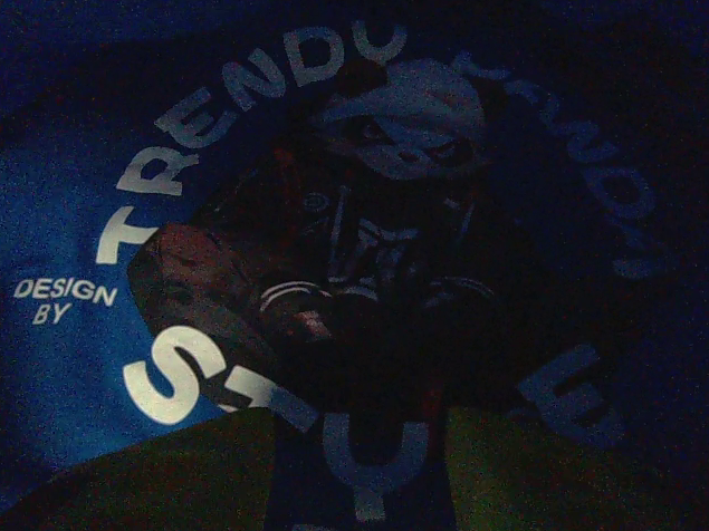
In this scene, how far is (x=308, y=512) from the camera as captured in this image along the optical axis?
0.113 m

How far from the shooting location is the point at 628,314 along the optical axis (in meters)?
0.145

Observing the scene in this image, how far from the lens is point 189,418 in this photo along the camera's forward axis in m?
0.125

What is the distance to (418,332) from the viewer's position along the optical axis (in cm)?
14.2

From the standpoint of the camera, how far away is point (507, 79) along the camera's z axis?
0.661 ft

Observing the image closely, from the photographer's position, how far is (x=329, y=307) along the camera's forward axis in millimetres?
147

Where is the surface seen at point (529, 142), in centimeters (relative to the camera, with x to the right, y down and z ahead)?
(7.6, -5.3, 18.7)

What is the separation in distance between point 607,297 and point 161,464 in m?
0.143

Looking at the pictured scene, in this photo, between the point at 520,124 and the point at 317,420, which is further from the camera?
the point at 520,124

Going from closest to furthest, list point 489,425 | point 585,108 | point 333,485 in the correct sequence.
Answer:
point 489,425, point 333,485, point 585,108

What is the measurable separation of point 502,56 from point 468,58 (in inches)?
0.68

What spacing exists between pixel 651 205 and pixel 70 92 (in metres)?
0.250

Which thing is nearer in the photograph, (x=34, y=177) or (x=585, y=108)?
(x=34, y=177)

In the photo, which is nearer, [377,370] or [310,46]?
[377,370]

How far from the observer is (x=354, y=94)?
0.650ft

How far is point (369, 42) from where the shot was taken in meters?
0.206

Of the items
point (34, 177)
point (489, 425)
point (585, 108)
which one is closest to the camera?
point (489, 425)

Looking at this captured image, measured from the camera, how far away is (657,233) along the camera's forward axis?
6.36 inches

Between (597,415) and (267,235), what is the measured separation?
123 mm

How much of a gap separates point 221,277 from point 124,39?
137mm

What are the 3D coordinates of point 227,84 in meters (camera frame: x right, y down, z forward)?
(-0.058, -0.083, 0.198)

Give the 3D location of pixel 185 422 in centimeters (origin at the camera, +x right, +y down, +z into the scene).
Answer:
(-4.8, 4.5, 12.5)
